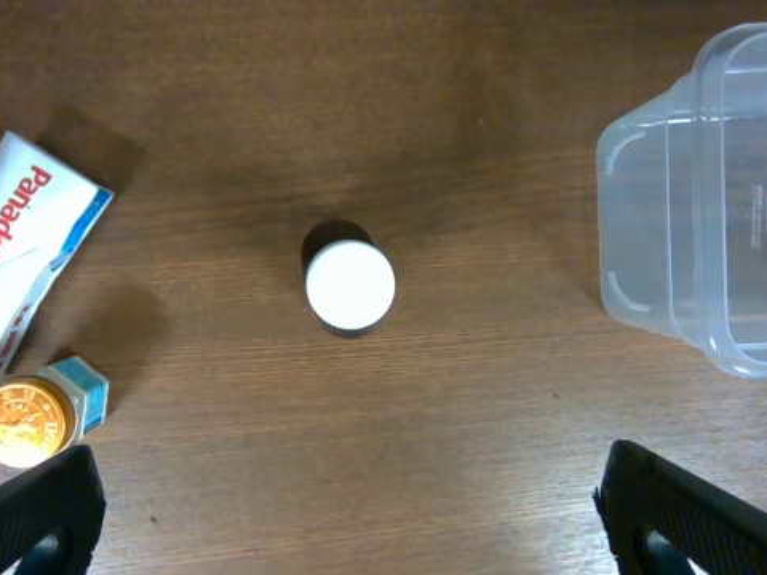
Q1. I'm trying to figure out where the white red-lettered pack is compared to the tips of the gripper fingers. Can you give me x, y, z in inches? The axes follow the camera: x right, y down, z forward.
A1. (-6.0, -2.8, 5.8)

